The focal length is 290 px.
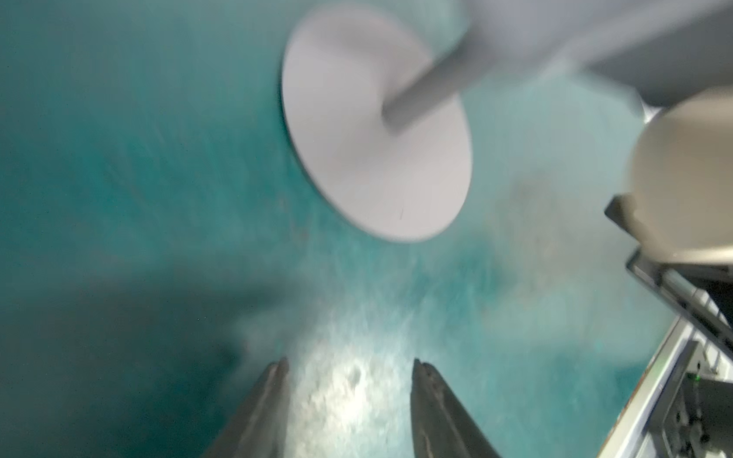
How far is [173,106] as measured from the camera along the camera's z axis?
0.111 meters

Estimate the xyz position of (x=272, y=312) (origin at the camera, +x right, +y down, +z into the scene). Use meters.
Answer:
(-0.039, 0.032, 0.120)

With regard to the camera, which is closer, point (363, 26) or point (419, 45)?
point (363, 26)

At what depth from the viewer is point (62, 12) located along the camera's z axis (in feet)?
0.312

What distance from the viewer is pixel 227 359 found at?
0.108 metres

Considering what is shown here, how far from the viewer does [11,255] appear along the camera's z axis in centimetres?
8.1

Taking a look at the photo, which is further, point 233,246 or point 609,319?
point 609,319

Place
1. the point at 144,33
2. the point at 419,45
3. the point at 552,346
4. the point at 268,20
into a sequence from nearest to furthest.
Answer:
the point at 144,33
the point at 268,20
the point at 419,45
the point at 552,346

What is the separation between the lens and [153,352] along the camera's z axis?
9.6 cm

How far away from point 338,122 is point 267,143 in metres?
0.042

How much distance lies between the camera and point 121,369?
0.091 meters

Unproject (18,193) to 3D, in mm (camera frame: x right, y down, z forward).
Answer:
(-106, -10, 83)

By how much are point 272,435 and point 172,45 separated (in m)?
0.139

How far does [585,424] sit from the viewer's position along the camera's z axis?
23.6cm

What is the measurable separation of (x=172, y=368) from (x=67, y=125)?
85 millimetres

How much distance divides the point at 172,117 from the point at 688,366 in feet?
1.780

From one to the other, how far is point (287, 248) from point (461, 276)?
0.112m

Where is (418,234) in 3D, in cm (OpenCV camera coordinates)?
(2.9, 0.3, 17.2)

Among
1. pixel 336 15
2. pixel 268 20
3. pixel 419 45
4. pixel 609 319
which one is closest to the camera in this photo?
pixel 268 20

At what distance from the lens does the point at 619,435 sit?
0.868ft

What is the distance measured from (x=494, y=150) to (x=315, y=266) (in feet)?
0.573

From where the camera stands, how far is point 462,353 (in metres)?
0.177
